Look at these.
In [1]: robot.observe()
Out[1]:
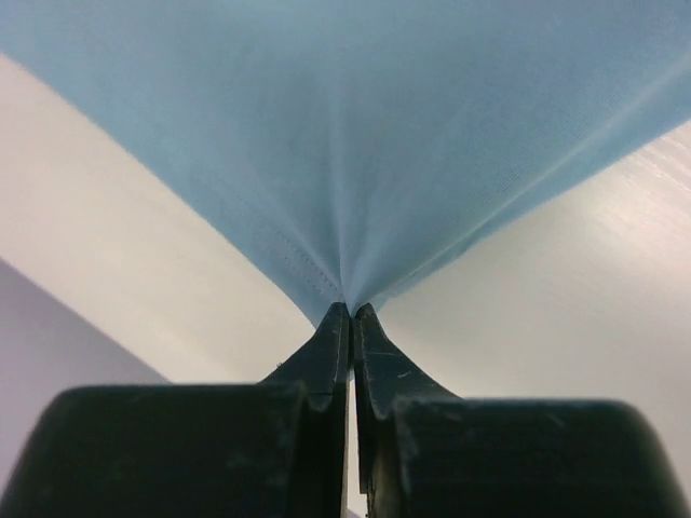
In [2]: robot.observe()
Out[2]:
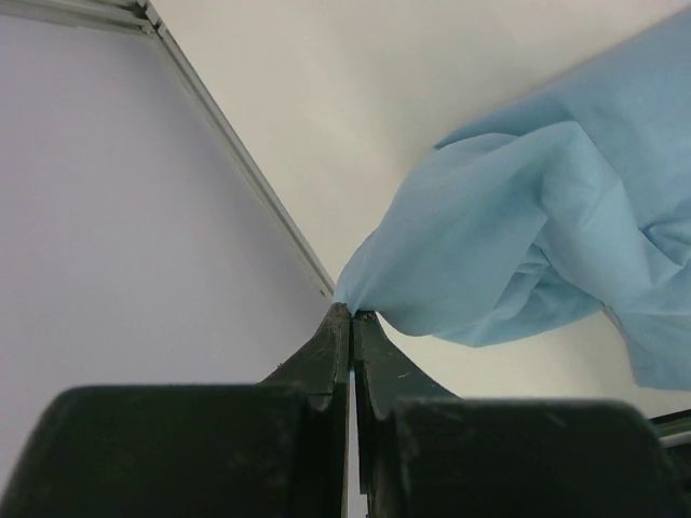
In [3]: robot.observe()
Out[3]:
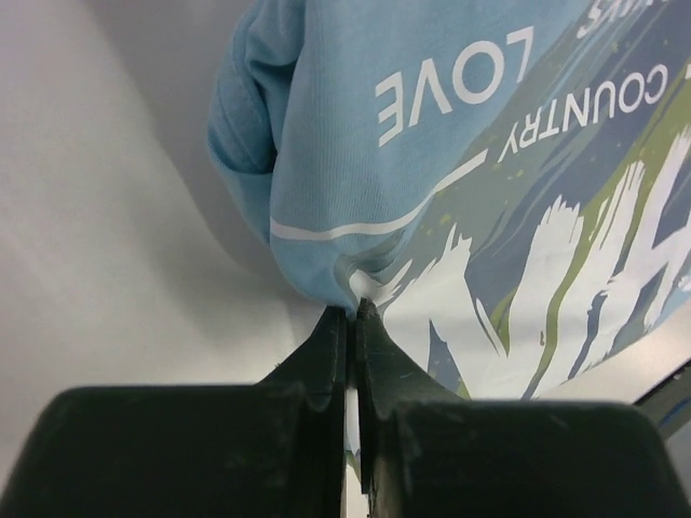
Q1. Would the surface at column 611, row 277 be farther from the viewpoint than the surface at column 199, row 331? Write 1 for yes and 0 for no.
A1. 1

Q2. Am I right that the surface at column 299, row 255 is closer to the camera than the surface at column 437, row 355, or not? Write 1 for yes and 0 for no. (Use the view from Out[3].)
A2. 1

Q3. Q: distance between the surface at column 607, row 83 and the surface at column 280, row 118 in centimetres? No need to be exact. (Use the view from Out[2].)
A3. Looks like 32cm.

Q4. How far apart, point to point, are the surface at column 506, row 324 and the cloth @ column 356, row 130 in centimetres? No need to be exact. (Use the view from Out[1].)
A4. Roughly 9cm.

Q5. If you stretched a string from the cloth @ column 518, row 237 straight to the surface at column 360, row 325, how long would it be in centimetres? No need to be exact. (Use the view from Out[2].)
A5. 18cm

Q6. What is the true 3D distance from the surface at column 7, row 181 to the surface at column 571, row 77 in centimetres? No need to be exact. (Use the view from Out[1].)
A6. That's roughly 31cm.

